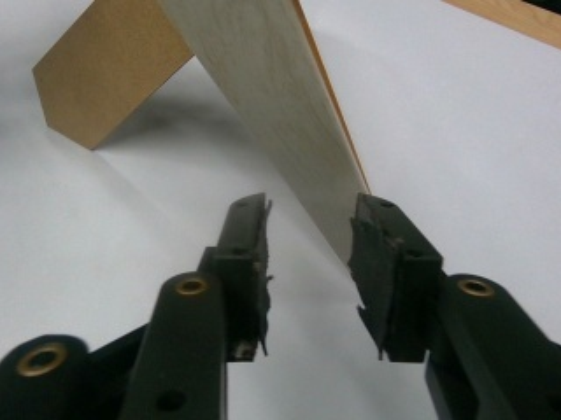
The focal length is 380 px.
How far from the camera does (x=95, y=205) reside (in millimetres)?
225

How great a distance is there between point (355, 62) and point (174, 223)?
0.645ft

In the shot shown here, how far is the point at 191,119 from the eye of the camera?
0.882ft

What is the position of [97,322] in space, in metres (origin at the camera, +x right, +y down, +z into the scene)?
(-0.089, 0.055, 0.183)

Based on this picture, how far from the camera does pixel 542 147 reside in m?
0.249

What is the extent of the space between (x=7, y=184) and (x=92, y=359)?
227 mm

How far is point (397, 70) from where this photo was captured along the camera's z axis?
29.9cm

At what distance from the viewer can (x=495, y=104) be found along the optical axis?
0.901 ft

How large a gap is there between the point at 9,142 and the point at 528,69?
1.273 feet

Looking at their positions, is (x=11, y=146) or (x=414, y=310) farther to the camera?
(x=11, y=146)

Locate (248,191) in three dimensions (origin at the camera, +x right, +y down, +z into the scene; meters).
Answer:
(-0.020, -0.011, 0.231)

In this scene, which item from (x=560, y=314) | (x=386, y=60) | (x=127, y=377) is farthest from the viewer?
(x=386, y=60)

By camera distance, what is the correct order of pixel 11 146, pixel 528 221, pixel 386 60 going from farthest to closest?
pixel 386 60 > pixel 11 146 > pixel 528 221

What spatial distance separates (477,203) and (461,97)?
9.8cm

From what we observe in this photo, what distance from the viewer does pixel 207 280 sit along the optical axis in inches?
2.85

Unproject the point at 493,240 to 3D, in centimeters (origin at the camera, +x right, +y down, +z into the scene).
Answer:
(11.6, 1.7, 20.9)

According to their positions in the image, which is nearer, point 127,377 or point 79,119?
point 127,377

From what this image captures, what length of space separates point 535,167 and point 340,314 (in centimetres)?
16.1

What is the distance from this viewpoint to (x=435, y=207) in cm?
22.2

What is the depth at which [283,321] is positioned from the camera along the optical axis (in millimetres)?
184

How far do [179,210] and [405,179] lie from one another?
138 millimetres

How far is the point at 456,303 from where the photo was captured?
6.7cm
